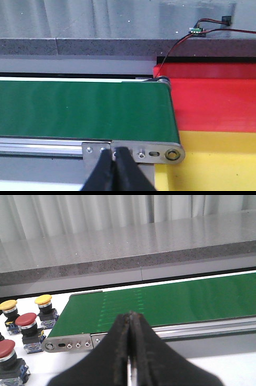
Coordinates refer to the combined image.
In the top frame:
Q1. How far is point (43,39) to the yellow tray located at (229,183)? Use centimeters.
A1. 45.4

Q2. How far is point (222,35) from me, looking through this camera? Use centimeters.
A2. 55.7

Q3. Between the yellow tray located at (229,183) and the red tray located at (224,101), how much farther out is the latter? Use centimeters.
A3. 17.0

